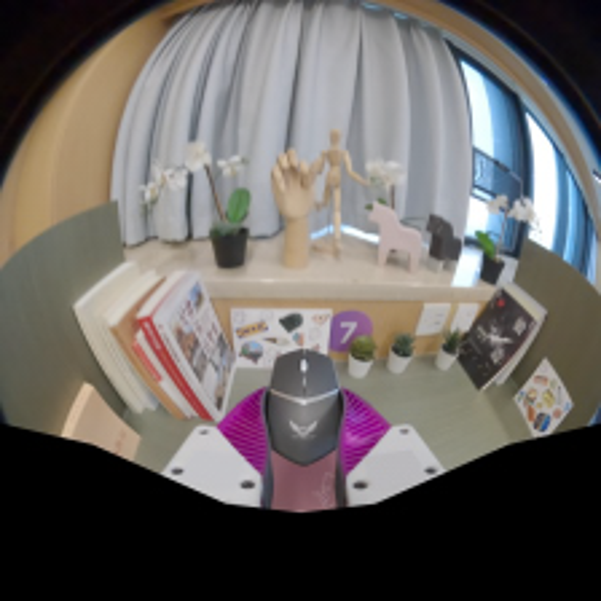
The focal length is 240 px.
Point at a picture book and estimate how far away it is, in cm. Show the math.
Position in the image: (258, 336)
Opposite edges: (234, 338), (328, 338)
Size in the image = 328 - 234 = 94 px
Physical size ~ 20.9 cm
Distance from the camera = focal length * physical size / size in the image = 240 * 20.9 / 94 = 53.4 cm
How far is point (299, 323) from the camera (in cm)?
50.0
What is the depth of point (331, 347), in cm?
54.3
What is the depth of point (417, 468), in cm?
6.2
